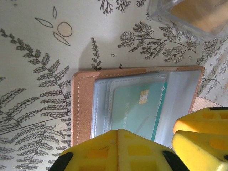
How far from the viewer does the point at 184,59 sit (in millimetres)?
146

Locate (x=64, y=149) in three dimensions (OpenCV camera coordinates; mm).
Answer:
(-35, 44, 95)

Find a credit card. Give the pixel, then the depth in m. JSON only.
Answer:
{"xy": [137, 107], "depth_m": 0.109}

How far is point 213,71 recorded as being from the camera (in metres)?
0.201

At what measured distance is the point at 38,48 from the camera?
0.067 metres

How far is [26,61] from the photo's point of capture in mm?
66

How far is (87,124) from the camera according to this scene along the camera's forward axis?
9.1 cm

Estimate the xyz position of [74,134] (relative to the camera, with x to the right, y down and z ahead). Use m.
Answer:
(-0.026, 0.032, 0.090)

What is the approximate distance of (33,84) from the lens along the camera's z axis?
71mm

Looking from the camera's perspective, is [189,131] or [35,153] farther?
[189,131]

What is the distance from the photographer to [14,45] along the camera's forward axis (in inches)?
2.41

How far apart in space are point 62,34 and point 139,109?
0.076 m

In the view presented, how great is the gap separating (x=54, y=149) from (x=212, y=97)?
0.253 m

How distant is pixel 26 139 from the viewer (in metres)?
0.078

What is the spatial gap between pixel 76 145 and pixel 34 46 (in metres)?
0.053

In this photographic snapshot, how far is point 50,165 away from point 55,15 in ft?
0.303

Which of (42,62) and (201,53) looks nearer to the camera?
(42,62)
